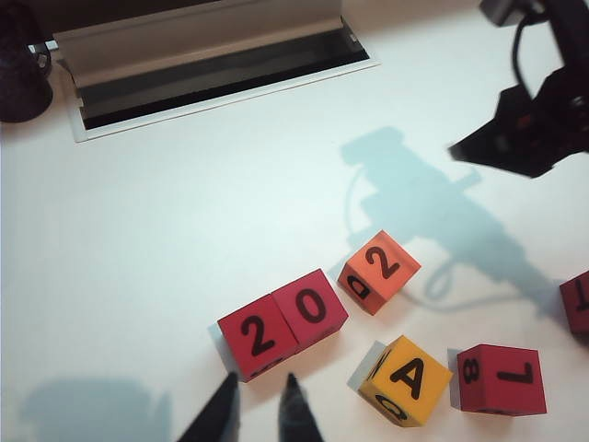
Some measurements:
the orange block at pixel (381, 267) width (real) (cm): 5.0
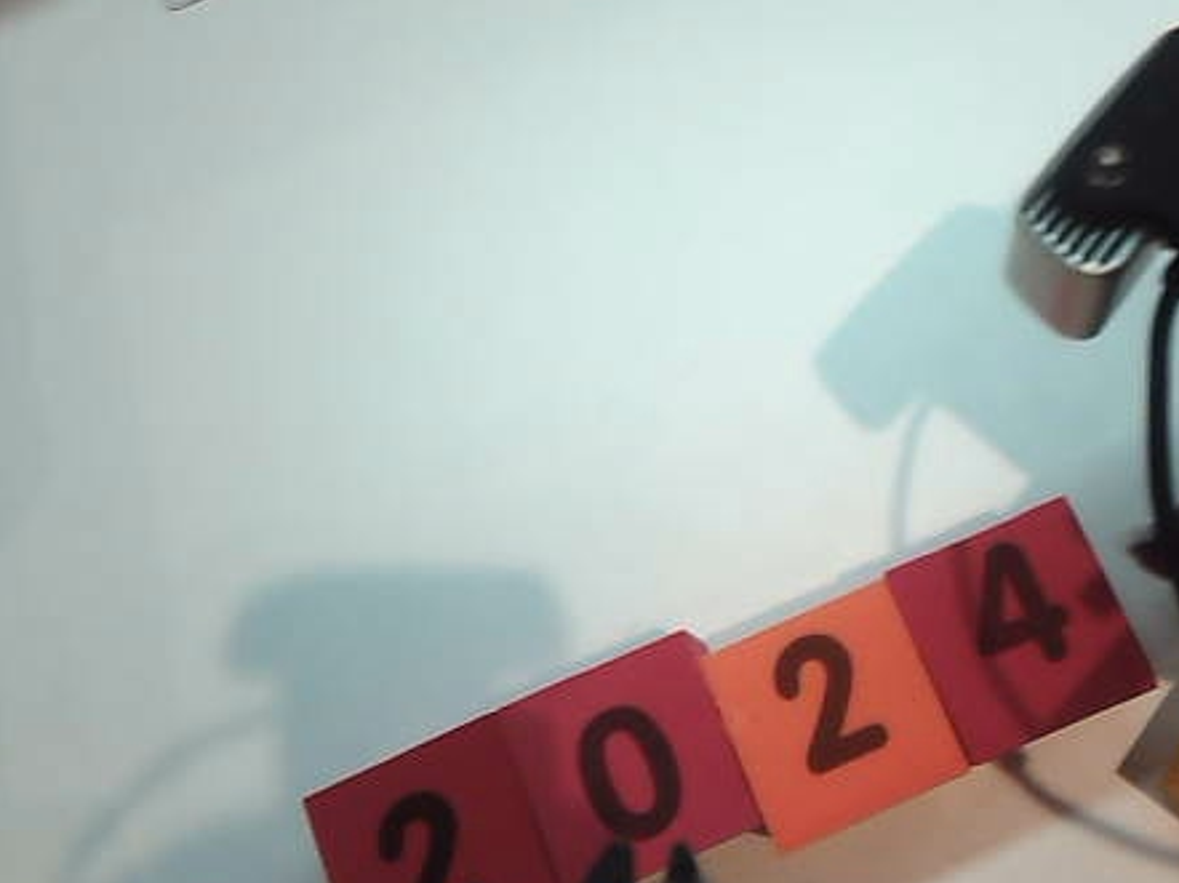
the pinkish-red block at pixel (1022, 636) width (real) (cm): 4.9
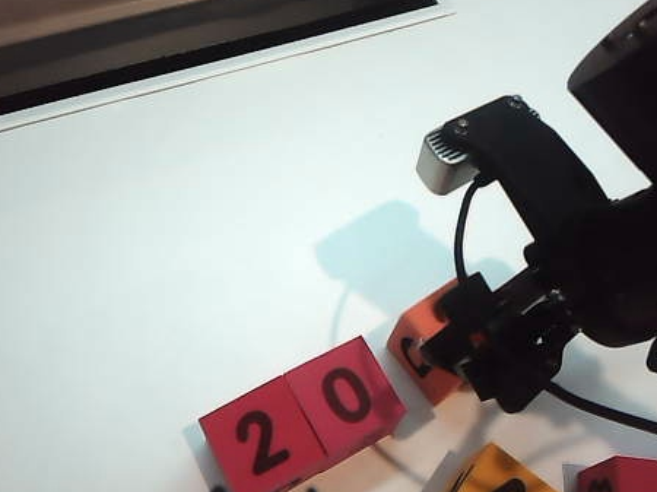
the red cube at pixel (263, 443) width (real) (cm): 5.0
